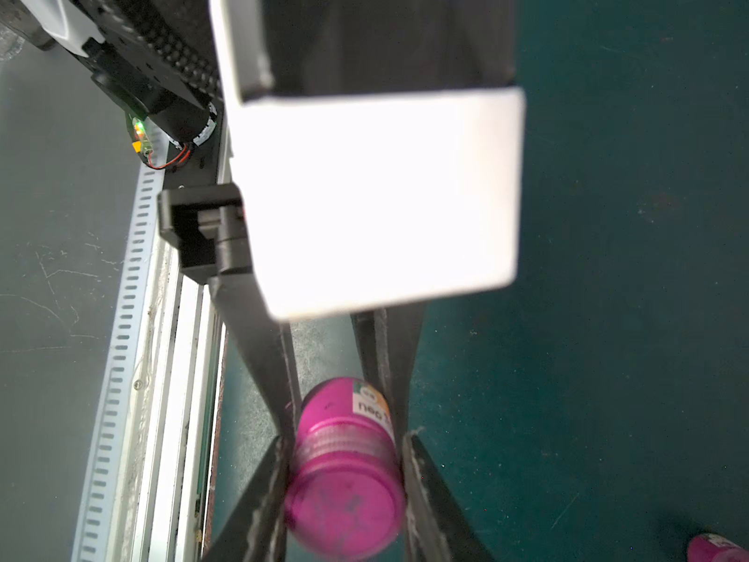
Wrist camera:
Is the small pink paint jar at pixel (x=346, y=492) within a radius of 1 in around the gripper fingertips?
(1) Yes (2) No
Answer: (1)
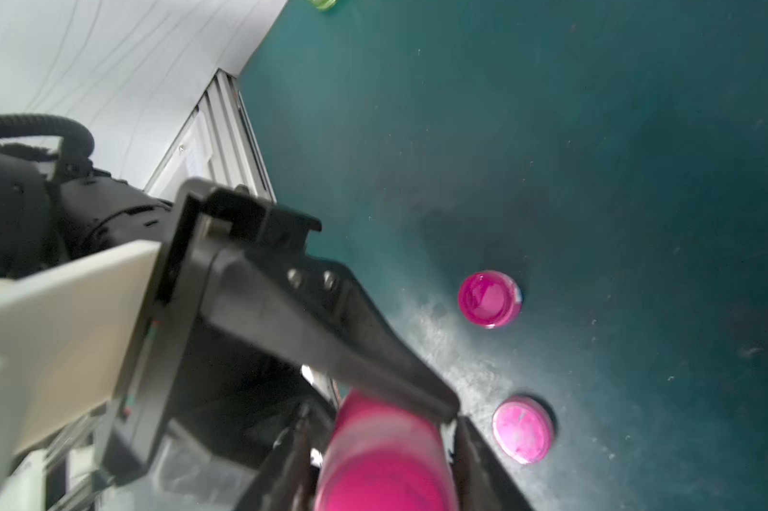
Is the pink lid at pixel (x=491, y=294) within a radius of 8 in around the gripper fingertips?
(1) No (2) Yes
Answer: (2)
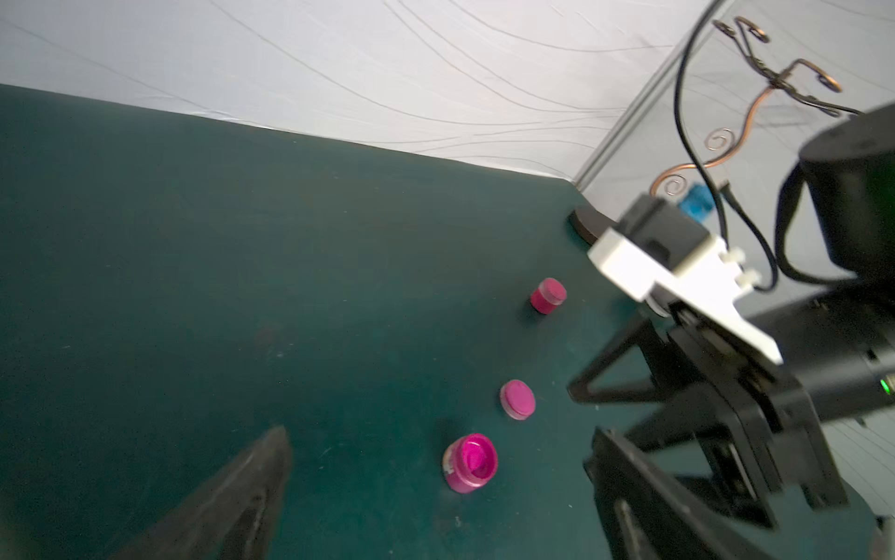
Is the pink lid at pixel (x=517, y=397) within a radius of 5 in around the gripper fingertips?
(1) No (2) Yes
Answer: (1)
